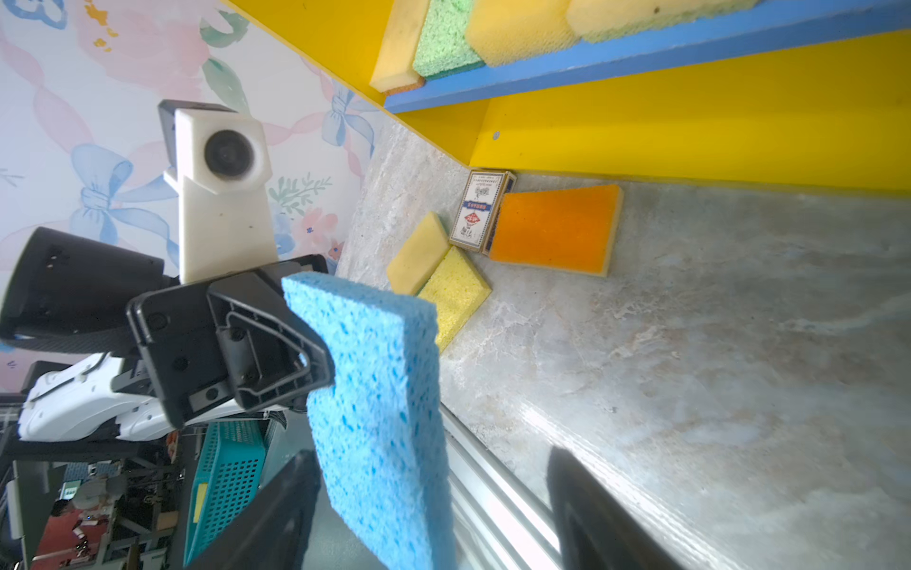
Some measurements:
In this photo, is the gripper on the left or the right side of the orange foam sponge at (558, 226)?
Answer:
Left
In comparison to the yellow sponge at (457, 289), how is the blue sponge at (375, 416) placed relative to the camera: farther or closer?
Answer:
Closer
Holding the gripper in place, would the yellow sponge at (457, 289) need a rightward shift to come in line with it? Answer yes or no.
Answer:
No
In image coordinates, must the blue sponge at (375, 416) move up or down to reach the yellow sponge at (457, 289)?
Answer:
Up
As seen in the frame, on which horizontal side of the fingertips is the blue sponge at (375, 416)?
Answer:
Left
